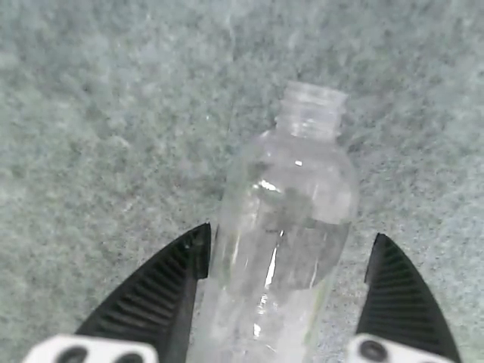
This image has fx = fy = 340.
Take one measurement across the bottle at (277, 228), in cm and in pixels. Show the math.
Actual size ≈ 5.1 cm
Edges: (219, 216), (343, 243)
Apparent size = √((343 − 219)² + (243 − 216)²) = 127 px
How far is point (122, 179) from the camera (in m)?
0.13
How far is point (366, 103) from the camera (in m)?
0.13
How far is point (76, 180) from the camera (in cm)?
12.4
